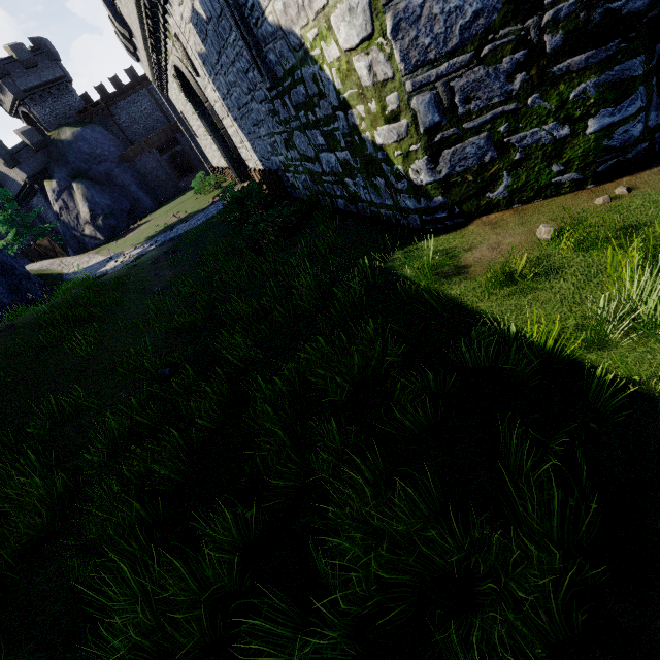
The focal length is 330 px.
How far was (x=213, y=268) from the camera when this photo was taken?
10836 millimetres

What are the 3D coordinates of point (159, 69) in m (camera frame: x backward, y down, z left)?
(-21.94, -17.31, 11.35)

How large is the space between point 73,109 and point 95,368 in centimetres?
4418

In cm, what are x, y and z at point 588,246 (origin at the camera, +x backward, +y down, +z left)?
(-424, -107, -332)

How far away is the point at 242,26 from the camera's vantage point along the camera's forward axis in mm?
7531

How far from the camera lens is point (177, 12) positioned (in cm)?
1158

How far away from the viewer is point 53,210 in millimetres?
36562

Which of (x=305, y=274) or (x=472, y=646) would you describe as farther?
(x=305, y=274)

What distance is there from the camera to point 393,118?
5336mm

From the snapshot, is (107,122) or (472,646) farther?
(107,122)

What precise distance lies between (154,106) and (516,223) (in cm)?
4925

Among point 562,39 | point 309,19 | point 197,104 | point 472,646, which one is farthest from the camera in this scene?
point 197,104

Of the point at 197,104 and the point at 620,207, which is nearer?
the point at 620,207

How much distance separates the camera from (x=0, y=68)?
30828 mm

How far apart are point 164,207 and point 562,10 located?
1384 inches

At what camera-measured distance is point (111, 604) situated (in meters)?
3.26

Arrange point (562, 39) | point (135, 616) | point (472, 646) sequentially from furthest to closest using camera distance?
point (562, 39), point (135, 616), point (472, 646)

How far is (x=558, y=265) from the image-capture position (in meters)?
4.24

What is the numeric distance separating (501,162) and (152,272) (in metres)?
12.1

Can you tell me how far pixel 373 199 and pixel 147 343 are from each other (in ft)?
19.2

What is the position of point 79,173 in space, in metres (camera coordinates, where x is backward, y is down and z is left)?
(-34.16, -16.17, 25.88)

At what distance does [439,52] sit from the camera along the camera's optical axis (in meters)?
4.52

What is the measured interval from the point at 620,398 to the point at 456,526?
178 cm
